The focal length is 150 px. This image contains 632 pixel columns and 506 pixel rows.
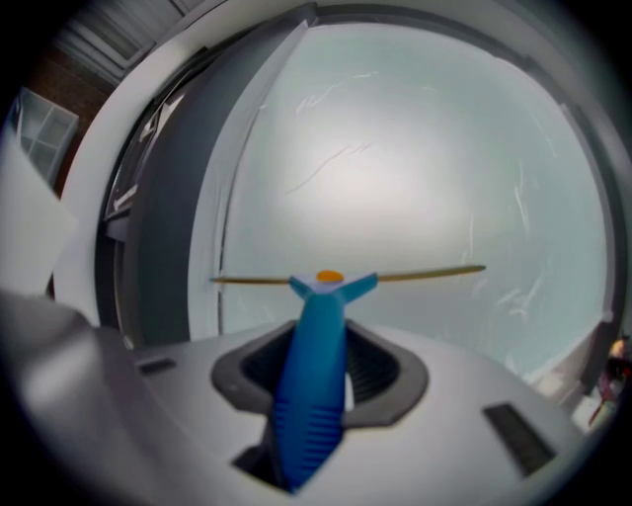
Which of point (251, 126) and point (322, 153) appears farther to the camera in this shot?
point (251, 126)

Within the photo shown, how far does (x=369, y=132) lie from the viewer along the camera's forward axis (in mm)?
173

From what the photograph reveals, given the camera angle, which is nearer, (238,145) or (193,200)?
(193,200)

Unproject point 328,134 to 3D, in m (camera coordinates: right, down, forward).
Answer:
(0.013, -0.169, 0.186)

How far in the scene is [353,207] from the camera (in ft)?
0.561

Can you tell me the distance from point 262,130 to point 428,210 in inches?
11.48

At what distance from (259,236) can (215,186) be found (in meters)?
0.103

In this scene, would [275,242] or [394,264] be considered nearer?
[394,264]

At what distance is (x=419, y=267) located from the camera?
0.150m

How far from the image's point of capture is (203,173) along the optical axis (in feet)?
0.522

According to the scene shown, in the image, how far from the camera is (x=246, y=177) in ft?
0.684

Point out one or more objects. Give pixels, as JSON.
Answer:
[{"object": "window glass", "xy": [395, 167]}]

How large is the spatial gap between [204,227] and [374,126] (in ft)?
0.933

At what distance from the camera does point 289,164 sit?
0.636 ft

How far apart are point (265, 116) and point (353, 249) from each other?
29.6 cm

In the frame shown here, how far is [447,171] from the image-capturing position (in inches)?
5.82

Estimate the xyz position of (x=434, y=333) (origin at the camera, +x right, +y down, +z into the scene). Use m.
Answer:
(0.141, 0.102, 0.139)

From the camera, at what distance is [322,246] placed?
17.5 centimetres
